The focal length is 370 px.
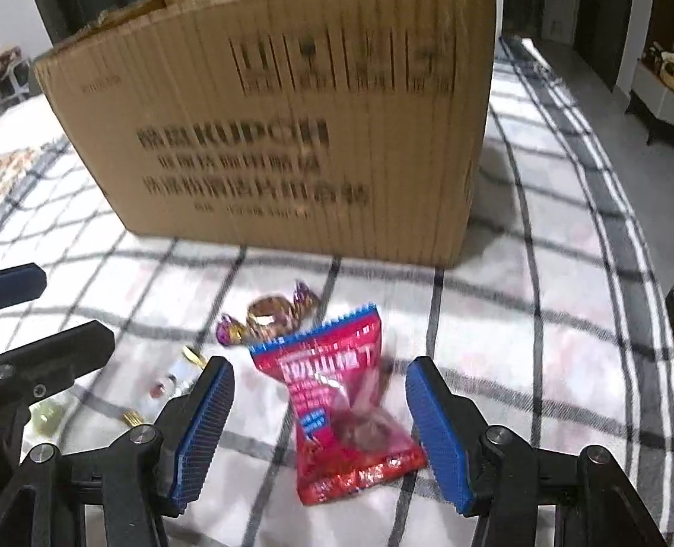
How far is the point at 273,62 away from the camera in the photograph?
0.387 feet

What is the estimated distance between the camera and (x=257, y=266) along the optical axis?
0.221 metres

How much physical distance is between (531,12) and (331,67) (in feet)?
11.282

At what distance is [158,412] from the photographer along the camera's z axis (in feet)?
0.519

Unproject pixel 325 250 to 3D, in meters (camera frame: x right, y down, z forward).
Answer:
(-0.007, -0.013, 0.212)

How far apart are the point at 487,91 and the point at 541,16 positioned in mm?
3447

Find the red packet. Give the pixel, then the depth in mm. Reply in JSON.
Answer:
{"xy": [345, 409], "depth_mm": 137}

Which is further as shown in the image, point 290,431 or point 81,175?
point 81,175

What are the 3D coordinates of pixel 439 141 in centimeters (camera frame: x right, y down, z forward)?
(4.0, -5.1, 13.3)

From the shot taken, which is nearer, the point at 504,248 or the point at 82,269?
the point at 504,248

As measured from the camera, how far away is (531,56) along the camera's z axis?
15.50 inches

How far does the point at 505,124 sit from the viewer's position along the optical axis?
29.0 cm

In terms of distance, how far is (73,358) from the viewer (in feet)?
0.320

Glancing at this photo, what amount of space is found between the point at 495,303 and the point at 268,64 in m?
0.162

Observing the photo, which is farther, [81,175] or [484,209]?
[81,175]

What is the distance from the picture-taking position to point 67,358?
0.312ft

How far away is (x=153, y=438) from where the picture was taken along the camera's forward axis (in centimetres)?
7.2

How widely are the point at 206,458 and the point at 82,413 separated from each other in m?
0.146
